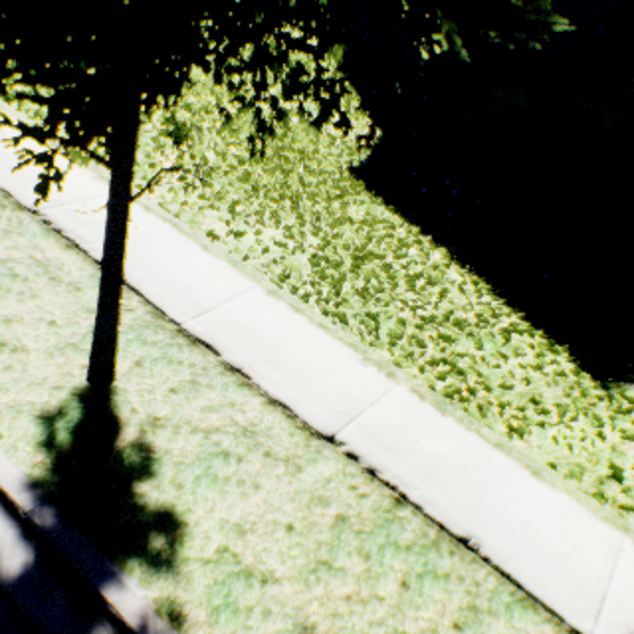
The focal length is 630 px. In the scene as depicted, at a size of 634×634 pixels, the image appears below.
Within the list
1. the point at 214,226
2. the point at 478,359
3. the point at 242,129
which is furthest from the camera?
the point at 242,129

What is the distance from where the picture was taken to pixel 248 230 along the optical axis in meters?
7.76

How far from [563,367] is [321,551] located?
4.11 m

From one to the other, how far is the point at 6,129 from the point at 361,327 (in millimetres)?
5209

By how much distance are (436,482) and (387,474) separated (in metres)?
0.42

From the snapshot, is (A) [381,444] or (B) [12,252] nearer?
(A) [381,444]

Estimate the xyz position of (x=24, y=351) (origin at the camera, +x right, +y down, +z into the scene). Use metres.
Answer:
(-2.34, 0.28, 4.97)

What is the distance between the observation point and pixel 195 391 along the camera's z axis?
5171 mm

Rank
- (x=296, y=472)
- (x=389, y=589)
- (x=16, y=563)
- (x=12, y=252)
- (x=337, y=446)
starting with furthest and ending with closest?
(x=12, y=252)
(x=337, y=446)
(x=296, y=472)
(x=389, y=589)
(x=16, y=563)

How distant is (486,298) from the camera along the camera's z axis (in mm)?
7953

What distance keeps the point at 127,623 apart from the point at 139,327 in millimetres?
2645

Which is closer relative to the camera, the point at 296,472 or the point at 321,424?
the point at 296,472

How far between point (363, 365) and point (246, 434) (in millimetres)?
1590

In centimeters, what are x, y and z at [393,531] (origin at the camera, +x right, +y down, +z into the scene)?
(54, 155, 463)

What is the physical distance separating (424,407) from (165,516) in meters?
2.66

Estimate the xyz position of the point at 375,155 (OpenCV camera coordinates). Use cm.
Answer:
(94, -266, 1042)

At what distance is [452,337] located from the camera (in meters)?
7.08

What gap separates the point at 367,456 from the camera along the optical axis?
16.9 ft

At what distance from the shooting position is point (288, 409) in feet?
17.5

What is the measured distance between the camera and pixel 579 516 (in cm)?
533

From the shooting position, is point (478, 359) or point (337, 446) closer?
point (337, 446)

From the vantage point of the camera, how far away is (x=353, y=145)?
34.5ft

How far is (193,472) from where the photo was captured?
4.52 m
